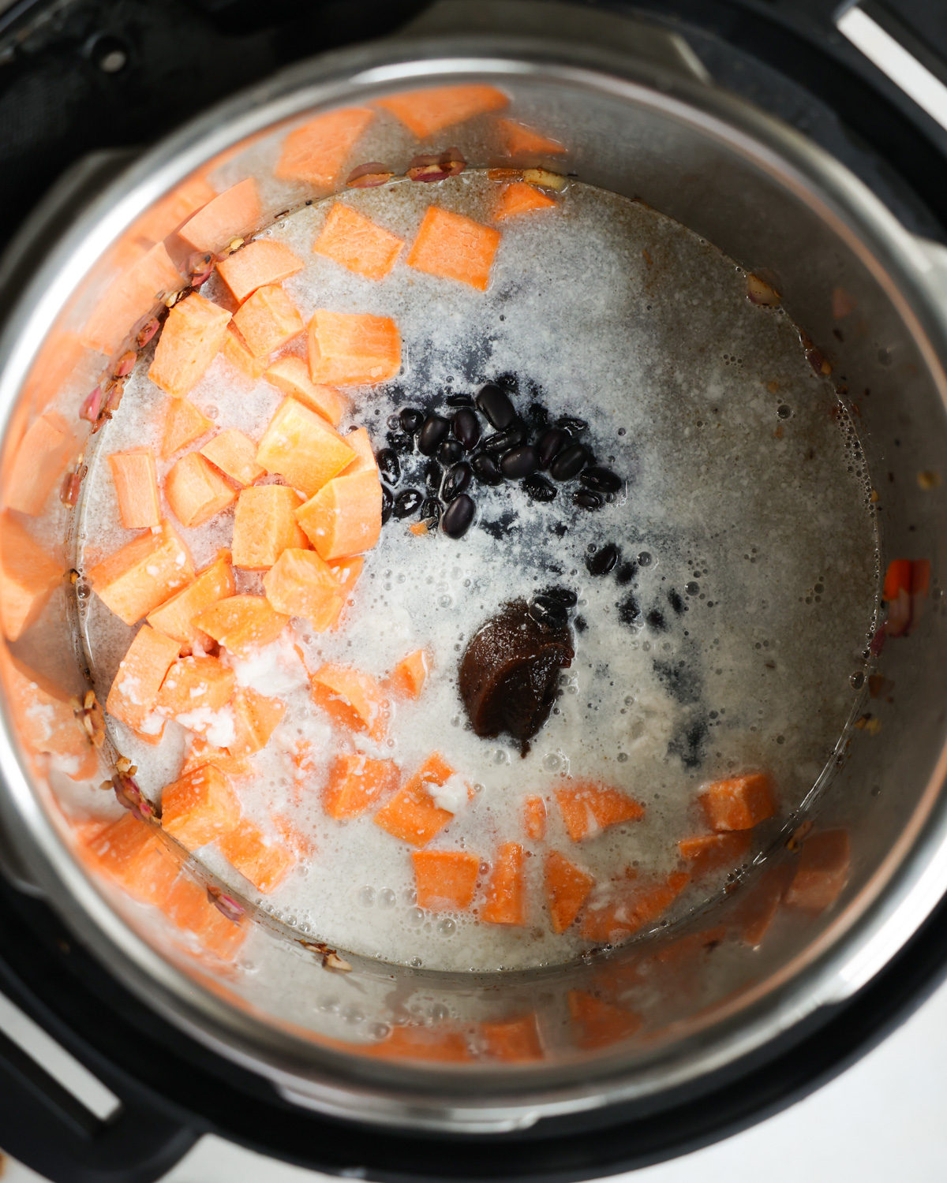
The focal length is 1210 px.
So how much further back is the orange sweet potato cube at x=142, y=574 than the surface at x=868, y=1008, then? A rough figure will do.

around 5 centimetres

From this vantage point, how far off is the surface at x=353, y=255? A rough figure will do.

around 32 centimetres

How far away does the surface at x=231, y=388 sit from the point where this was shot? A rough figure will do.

around 32 centimetres

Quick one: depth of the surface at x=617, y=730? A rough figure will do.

around 33 centimetres

